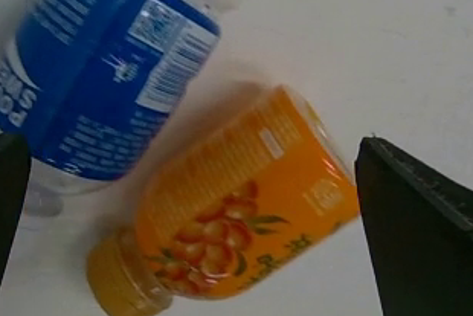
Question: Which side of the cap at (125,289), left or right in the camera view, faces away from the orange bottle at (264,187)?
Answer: left

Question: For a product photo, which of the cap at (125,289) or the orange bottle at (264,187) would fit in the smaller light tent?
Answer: the cap

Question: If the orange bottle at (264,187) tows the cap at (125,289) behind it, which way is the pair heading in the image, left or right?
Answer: right

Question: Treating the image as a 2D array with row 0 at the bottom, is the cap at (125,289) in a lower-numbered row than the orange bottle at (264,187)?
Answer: yes

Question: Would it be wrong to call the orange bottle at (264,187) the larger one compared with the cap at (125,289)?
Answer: no

